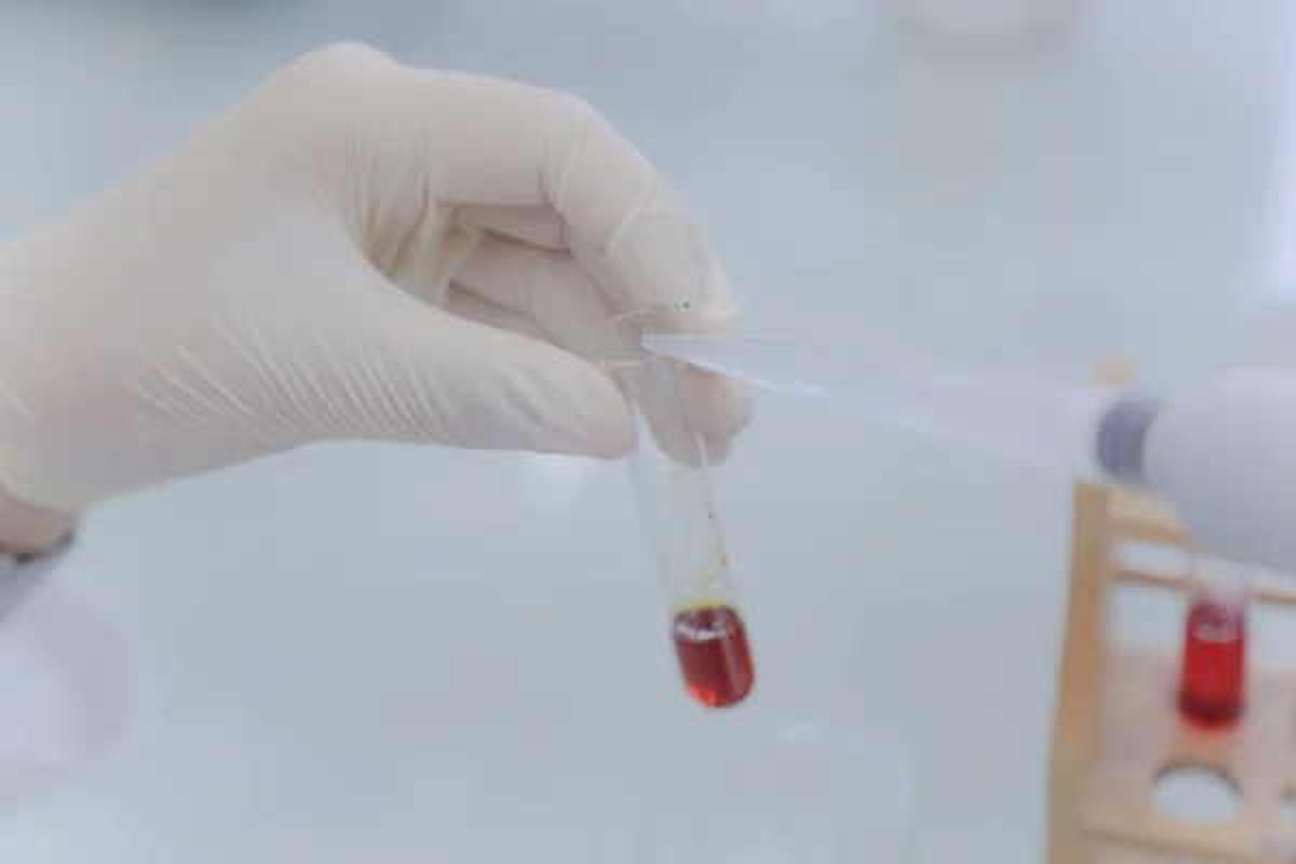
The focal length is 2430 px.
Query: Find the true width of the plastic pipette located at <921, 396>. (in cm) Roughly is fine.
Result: 1 cm
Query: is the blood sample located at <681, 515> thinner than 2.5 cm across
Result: yes
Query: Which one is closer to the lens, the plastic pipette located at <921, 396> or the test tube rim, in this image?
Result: the plastic pipette
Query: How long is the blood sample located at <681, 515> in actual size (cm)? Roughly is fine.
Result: 8 cm
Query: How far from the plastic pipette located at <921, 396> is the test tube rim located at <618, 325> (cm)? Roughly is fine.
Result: 9 cm
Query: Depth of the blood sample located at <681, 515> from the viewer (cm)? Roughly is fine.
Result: 47 cm
